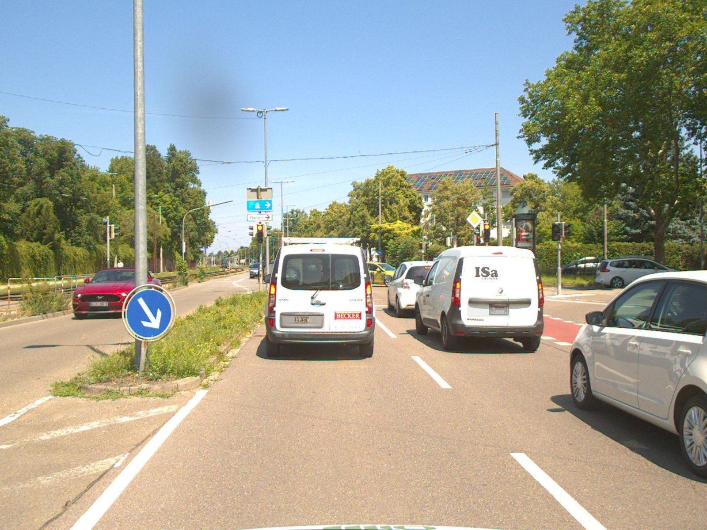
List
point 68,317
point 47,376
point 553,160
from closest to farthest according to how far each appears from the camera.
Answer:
point 47,376 → point 68,317 → point 553,160

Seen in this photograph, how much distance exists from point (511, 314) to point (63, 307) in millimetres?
15091

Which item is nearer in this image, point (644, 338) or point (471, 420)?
point (644, 338)

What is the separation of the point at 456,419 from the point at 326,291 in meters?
4.52

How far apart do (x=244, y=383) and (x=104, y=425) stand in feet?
8.18

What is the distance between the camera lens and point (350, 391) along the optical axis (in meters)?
8.49

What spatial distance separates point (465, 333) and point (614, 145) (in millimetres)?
42821

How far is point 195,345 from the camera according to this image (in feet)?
36.2

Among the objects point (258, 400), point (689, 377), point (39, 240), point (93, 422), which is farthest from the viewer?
point (39, 240)

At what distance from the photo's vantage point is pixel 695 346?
5.53 metres

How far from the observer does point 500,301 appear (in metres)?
12.2

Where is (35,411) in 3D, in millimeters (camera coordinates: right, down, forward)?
(-3282, 1444, 7316)

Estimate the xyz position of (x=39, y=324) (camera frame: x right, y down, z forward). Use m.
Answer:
(-8.16, 1.49, 18.42)

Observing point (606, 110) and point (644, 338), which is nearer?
point (644, 338)

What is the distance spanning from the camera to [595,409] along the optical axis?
296 inches

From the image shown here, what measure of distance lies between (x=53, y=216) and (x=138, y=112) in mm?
56682

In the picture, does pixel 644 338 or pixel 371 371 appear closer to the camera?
pixel 644 338

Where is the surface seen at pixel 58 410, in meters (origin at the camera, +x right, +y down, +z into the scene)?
(-3.07, 1.45, 7.39)

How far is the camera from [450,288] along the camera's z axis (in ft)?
41.1

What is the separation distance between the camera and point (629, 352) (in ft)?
21.7

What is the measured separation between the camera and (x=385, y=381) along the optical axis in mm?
9234

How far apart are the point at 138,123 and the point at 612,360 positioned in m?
6.30

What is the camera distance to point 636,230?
6434 centimetres
